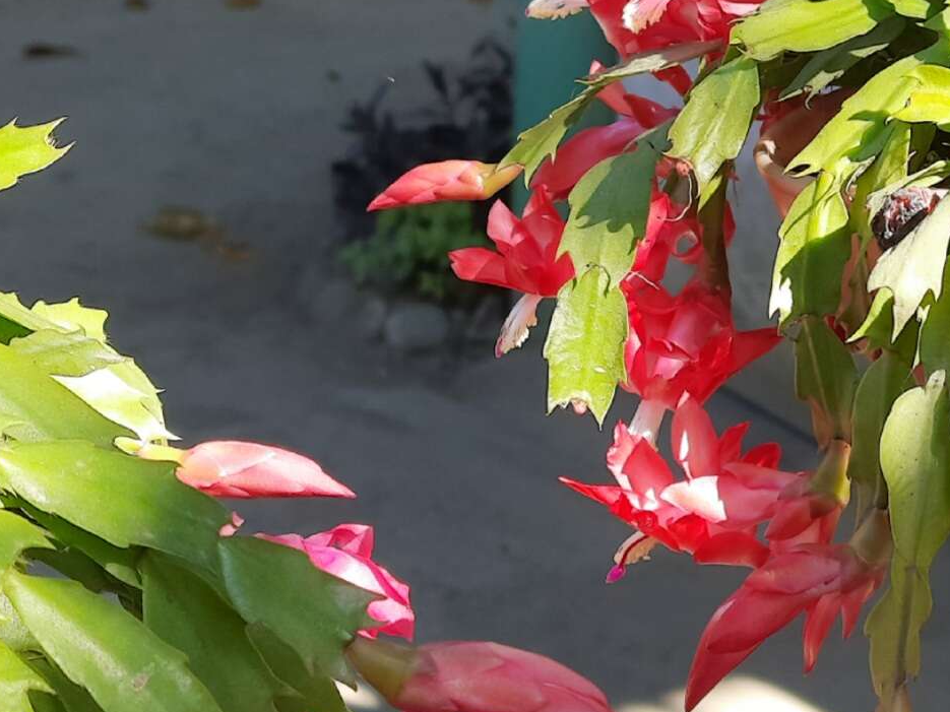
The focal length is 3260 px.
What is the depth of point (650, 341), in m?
0.853
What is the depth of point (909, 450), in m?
0.723
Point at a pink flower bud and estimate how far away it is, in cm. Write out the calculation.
Location: (256, 472)
Edge pixels: (180, 461), (353, 492)
Size in the image = √((353 - 180)² + (492 - 461)²) = 176 px
True size ≈ 3.7 cm
Distance = focal length · true size / size in the image = 3260 · 3.7 / 176 = 68.5 cm
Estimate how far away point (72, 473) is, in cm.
61.1
